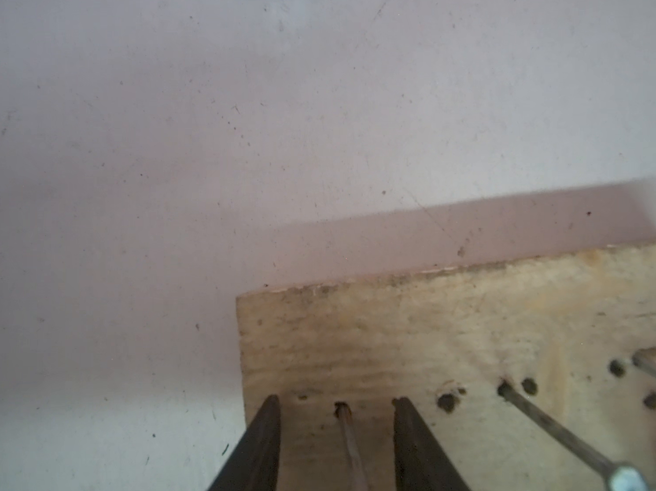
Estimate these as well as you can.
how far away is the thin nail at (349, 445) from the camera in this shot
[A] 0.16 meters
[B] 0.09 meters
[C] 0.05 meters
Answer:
[B]
